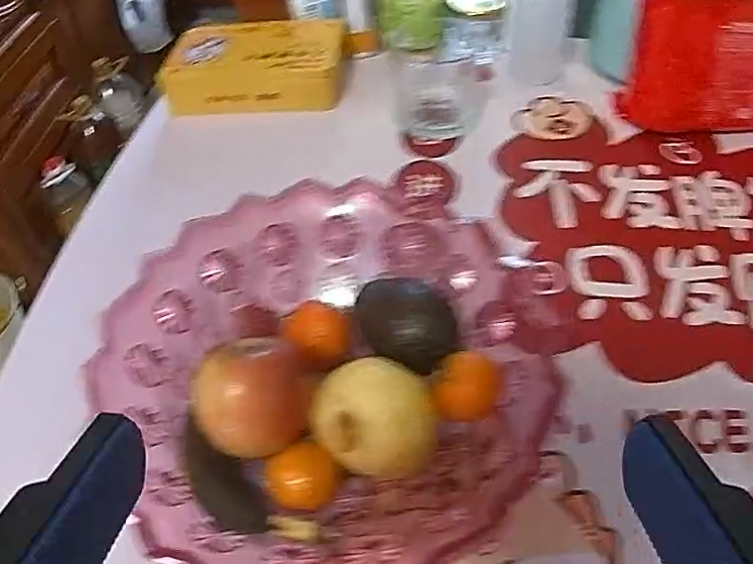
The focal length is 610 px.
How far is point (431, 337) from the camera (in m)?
0.344
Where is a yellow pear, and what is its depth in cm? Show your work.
Position in the image: (369, 414)
Endpoints: (311, 406), (438, 429)
Size in the image = √((438 − 311)² + (429 − 406)²) = 129 px
Real size ≈ 7.0 cm
Distance from the camera = focal length × real size / size in the image = 610 × 7.0 / 129 = 33.1 cm
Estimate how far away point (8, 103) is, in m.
1.227
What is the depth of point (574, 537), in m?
0.315
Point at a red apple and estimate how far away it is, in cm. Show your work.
Position in the image: (245, 394)
Endpoints: (192, 383), (307, 411)
Size in the image = √((307 − 192)² + (411 − 383)²) = 118 px
Real size ≈ 6.3 cm
Distance from the camera = focal length × real size / size in the image = 610 × 6.3 / 118 = 32.6 cm
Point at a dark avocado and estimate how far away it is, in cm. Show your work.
Position in the image: (406, 320)
Endpoints: (355, 299), (461, 345)
Size in the image = √((461 − 355)² + (345 − 299)²) = 116 px
Real size ≈ 6.9 cm
Distance from the camera = focal length × real size / size in the image = 610 × 6.9 / 116 = 36.3 cm
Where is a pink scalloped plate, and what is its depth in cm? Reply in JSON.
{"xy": [181, 295], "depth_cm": 39.2}
